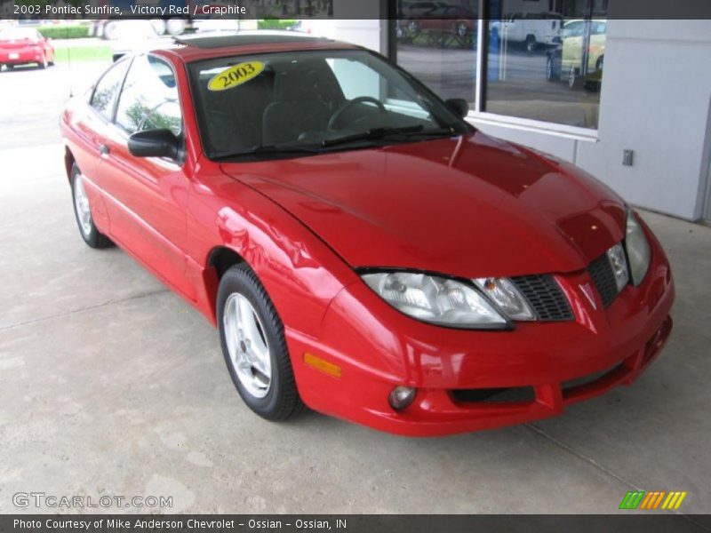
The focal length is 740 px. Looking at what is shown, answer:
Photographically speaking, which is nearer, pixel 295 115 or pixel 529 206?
pixel 529 206

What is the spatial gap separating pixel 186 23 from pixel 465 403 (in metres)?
23.6

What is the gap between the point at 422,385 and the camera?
242 centimetres

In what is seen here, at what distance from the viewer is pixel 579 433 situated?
2.92 meters

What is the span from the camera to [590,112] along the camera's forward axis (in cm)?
636

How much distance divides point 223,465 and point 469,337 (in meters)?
1.13

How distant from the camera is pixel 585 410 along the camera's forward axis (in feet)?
10.0

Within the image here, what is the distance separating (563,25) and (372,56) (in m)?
3.11

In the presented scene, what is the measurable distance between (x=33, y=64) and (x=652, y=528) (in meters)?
23.7

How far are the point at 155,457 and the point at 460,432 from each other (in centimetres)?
124

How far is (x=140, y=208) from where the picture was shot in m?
3.93

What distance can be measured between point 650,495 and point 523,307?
80 centimetres

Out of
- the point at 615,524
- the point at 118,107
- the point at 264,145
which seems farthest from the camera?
the point at 118,107

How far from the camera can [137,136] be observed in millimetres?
3406

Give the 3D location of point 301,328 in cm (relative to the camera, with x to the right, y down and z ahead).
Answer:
(-19, 22, 265)

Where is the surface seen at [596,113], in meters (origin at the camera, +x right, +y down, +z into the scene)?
(2.05, -1.31, 6.27)

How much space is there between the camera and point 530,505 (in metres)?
2.54

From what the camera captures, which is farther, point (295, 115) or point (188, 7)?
point (188, 7)

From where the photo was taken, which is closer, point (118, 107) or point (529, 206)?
point (529, 206)

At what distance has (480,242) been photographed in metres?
2.64

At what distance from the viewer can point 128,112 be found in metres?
4.25

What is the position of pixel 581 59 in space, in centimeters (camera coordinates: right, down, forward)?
(199, -183, 649)

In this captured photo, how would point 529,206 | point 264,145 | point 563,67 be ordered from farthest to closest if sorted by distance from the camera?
point 563,67
point 264,145
point 529,206
